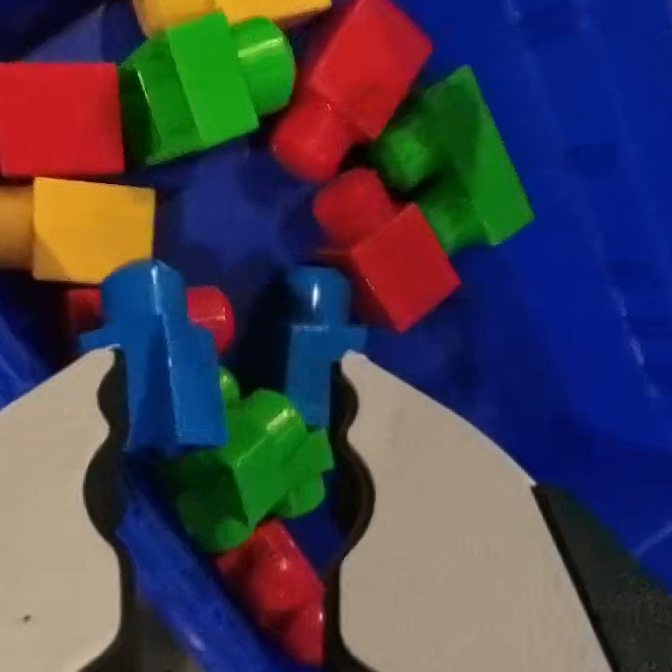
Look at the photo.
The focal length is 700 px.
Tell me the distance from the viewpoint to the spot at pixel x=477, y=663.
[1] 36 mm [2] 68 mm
[2]
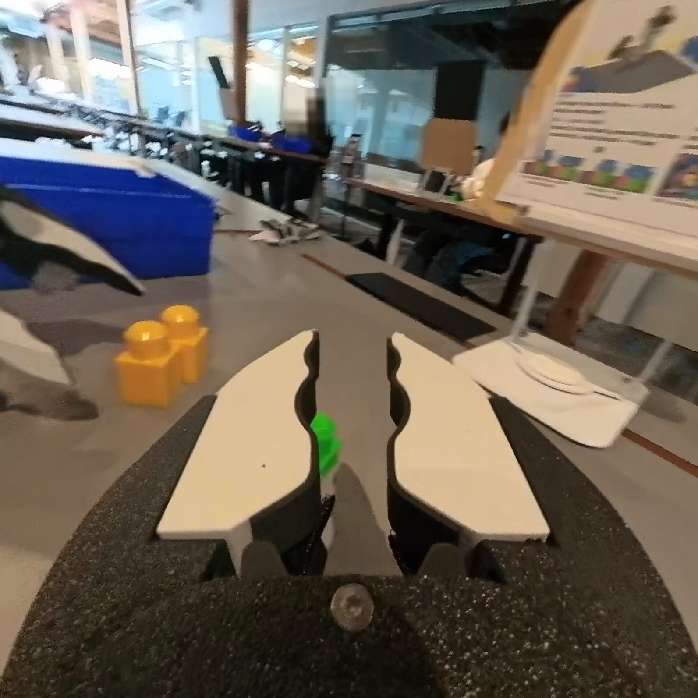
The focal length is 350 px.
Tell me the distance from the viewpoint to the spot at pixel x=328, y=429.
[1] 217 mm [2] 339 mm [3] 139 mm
[1]
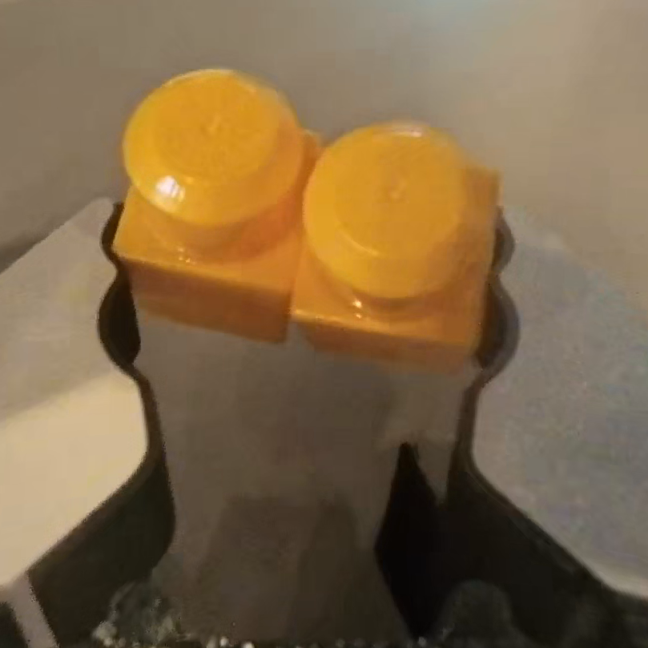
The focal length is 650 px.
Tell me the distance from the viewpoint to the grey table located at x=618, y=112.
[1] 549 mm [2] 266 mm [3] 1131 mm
[2]
